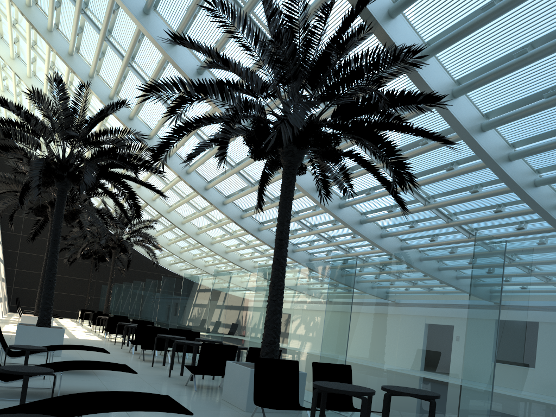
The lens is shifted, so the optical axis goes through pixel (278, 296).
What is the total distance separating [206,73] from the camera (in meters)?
13.1

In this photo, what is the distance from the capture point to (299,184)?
14.5m

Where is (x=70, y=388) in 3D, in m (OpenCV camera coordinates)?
(-3.20, 1.41, 7.28)

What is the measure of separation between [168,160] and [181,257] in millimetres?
13109

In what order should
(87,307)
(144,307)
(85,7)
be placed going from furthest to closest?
(87,307), (144,307), (85,7)

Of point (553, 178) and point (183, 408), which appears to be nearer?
point (183, 408)

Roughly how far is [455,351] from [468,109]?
5658mm

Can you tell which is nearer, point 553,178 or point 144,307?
point 553,178

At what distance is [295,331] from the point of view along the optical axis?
952 cm

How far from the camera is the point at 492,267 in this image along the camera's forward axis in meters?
5.40

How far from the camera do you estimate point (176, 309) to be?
1737 centimetres

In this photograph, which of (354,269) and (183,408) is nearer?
(183,408)

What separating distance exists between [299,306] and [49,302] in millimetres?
6266

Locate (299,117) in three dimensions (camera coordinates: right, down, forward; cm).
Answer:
(28, -238, 626)

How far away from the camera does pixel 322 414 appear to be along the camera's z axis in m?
5.47

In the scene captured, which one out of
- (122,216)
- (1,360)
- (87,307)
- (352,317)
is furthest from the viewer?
(87,307)

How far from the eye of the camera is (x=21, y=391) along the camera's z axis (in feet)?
16.8

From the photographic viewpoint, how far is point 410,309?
6.74 meters

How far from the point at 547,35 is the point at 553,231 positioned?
541 centimetres

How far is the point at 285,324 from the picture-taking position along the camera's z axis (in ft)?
32.5

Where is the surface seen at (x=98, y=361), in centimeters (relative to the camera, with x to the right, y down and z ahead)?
(-274, 100, 723)

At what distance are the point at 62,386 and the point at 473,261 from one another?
616 cm

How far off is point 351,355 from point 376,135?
11.6 feet
